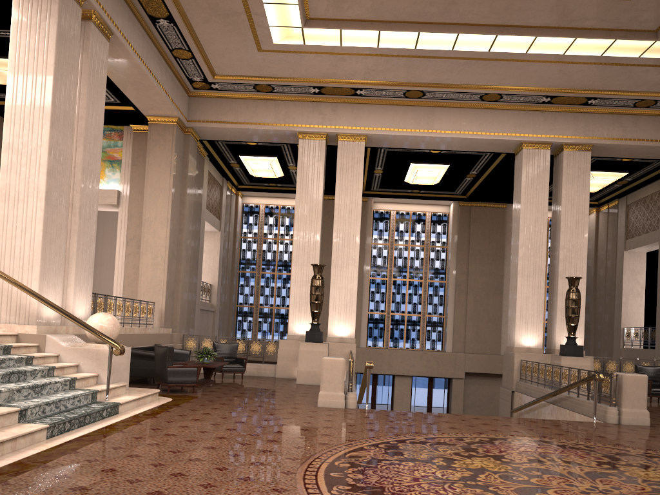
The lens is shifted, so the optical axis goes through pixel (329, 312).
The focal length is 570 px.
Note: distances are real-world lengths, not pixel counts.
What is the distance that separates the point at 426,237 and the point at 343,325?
8.71 meters

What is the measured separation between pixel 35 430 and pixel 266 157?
1337 centimetres

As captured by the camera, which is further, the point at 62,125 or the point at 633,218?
the point at 633,218

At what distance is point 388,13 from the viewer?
36.1 ft

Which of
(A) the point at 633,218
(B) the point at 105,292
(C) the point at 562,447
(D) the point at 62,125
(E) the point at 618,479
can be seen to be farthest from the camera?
(B) the point at 105,292

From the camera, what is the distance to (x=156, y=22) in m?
11.4

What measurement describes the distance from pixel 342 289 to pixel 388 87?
16.6 ft

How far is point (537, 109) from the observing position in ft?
47.4

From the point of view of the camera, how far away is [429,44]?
466 inches

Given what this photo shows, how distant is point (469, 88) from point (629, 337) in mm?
10305

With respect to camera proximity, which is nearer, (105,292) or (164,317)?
(164,317)

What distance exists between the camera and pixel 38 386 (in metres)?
6.61

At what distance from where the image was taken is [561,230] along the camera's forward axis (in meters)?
14.5

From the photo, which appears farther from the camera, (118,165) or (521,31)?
(118,165)

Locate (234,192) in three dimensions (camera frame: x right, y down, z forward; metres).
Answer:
(-3.58, -4.50, 21.22)

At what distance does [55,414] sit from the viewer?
6288 millimetres

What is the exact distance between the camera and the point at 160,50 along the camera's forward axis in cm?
1244

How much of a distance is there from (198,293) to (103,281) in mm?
7240

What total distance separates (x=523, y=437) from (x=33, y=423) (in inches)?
228

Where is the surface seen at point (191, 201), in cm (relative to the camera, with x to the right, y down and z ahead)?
(-372, -298, 1522)

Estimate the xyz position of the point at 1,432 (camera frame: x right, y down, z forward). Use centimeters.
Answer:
(-302, 110, 522)

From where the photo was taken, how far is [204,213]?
17.3 metres

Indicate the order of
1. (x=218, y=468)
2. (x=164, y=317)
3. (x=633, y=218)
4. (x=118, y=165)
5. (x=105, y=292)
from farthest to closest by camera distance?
(x=105, y=292), (x=633, y=218), (x=118, y=165), (x=164, y=317), (x=218, y=468)
